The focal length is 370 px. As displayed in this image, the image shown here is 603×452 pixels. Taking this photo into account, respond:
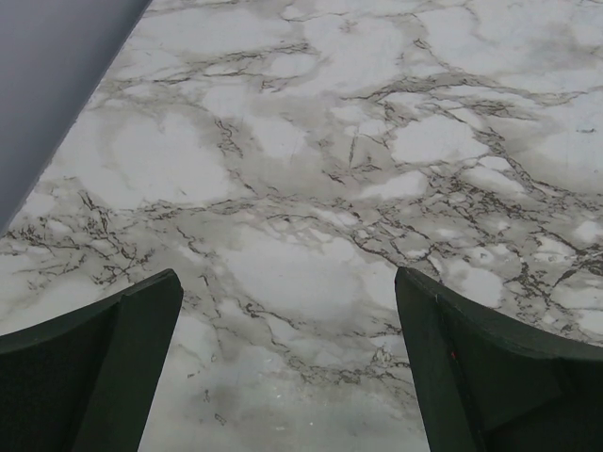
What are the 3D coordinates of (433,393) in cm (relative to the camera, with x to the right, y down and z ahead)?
(3.9, 4.9, 11.0)

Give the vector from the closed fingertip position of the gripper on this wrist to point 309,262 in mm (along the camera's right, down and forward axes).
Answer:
(10, -1, 55)

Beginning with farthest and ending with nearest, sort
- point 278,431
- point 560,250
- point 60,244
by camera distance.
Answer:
point 60,244 > point 560,250 > point 278,431

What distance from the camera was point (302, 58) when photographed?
0.28 m

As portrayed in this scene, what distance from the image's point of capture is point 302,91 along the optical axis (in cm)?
26.7

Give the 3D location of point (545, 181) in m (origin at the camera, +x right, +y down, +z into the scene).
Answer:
(0.139, -0.029, 0.212)

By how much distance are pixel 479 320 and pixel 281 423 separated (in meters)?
0.12

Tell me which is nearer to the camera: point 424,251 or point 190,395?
point 190,395

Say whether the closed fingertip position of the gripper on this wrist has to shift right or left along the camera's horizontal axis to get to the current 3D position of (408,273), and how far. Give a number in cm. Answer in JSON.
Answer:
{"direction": "right", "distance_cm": 4.6}

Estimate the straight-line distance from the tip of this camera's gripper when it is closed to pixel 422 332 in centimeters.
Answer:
5.6

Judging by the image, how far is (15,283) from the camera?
218mm

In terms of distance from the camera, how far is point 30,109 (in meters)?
0.28

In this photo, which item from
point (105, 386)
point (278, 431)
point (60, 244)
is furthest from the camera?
point (60, 244)

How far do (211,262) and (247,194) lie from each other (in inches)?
1.90

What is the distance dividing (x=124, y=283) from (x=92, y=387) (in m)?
0.13

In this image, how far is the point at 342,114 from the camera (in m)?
0.25

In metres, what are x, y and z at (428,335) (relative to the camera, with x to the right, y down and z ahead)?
(0.038, 0.032, 0.114)

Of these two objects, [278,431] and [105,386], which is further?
[278,431]

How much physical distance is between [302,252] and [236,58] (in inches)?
7.10

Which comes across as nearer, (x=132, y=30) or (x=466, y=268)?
(x=466, y=268)

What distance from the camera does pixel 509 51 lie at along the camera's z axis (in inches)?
10.41

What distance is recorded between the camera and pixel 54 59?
28.8 centimetres

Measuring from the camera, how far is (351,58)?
0.28 m

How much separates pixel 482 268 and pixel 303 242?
0.10 m

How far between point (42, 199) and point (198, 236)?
11.9 cm

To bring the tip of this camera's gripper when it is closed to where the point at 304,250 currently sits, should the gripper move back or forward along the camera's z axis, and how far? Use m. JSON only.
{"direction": "forward", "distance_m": 0.059}

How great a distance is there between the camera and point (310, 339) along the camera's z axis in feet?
0.61
